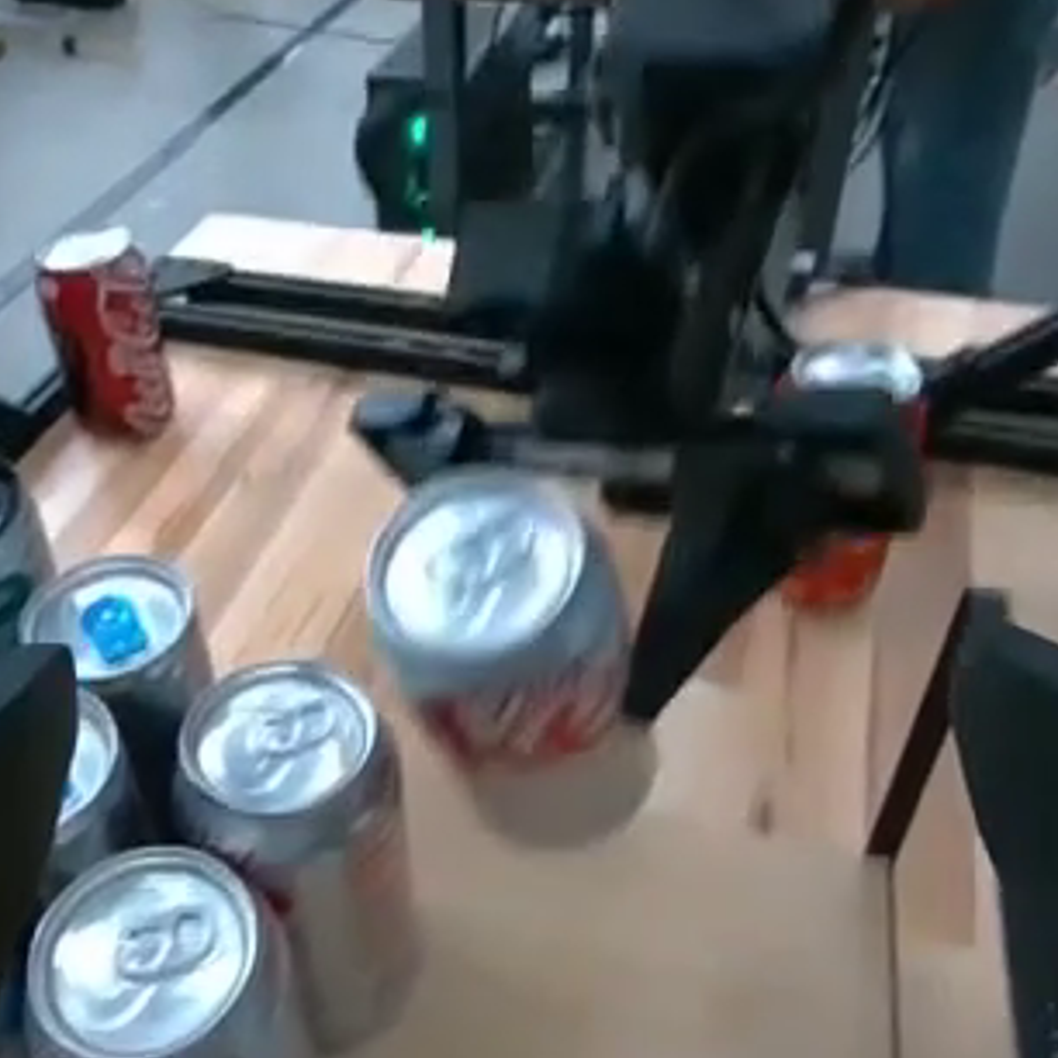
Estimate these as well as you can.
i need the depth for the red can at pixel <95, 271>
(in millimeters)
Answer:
Around 630 millimeters.
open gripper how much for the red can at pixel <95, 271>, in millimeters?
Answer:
Close to 59 millimeters.
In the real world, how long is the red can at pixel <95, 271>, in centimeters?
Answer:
My estimate is 12.5 centimeters.
